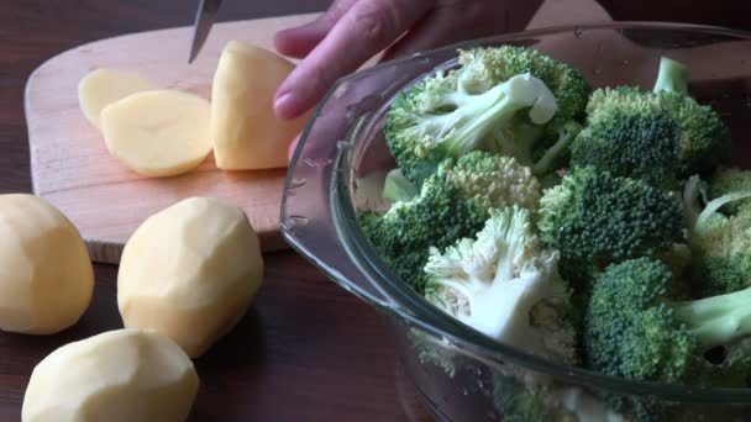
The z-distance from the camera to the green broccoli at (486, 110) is 57.2 cm.
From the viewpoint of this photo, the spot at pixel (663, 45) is 65.5 cm away.
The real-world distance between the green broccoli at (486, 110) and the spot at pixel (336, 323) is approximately 12.1 cm.
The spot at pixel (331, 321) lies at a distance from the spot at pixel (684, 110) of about 17.9 cm.
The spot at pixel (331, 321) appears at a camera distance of 62.2 cm.
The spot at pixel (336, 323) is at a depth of 62.1 cm.
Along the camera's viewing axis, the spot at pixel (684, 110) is 58.2 cm out.
